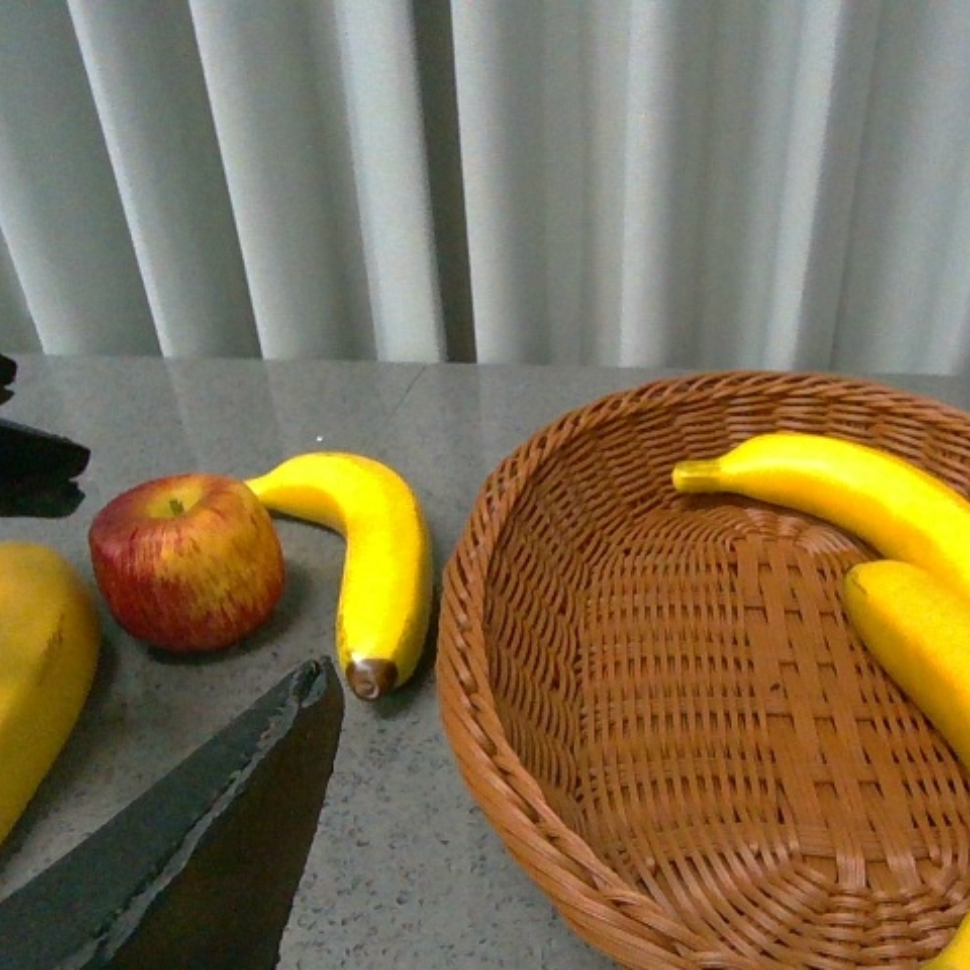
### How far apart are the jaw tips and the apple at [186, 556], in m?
I'd put it at 0.265 meters.

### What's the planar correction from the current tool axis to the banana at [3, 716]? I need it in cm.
The gripper should go 19.8 centimeters left and 12.6 centimeters down.

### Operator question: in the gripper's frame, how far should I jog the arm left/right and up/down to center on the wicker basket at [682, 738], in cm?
Go 2.8 centimeters right and 14.7 centimeters down.

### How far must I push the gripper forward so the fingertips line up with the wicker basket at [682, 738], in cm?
About 12.7 centimeters, forward only.

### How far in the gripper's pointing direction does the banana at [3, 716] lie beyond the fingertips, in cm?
It's 11.5 centimeters.

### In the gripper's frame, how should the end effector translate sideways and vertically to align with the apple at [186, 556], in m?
The sideways and vertical offset from the gripper's axis to the apple at [186, 556] is 0.161 meters left and 0.107 meters down.

